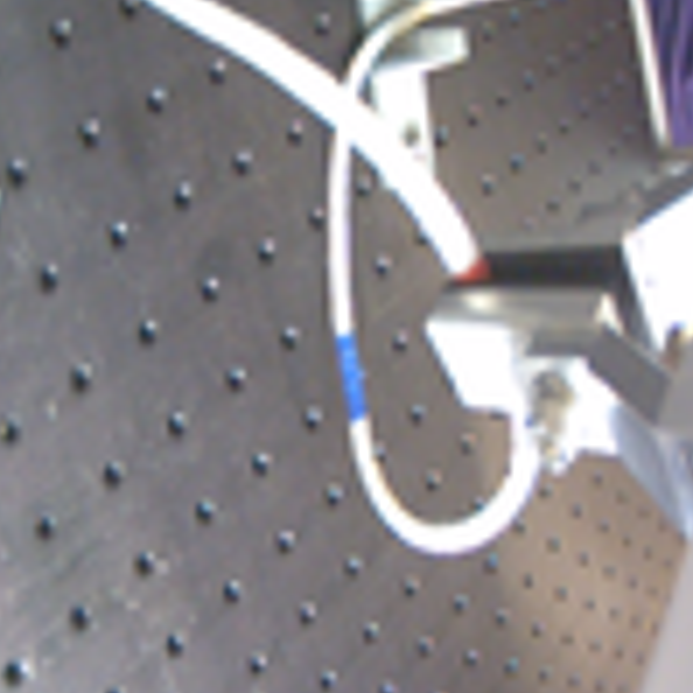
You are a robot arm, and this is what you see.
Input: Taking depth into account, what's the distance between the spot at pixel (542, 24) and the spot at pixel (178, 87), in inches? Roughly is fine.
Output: Approximately 8 inches.
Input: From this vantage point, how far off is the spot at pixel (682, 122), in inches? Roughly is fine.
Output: Approximately 24 inches.
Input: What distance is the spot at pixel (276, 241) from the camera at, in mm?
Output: Approximately 253 millimeters.
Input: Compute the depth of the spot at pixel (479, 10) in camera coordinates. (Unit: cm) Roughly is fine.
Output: Approximately 32 centimeters.
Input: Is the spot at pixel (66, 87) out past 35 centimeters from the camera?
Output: No.
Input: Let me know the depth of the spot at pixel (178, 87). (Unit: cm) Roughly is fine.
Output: Approximately 23 centimeters.
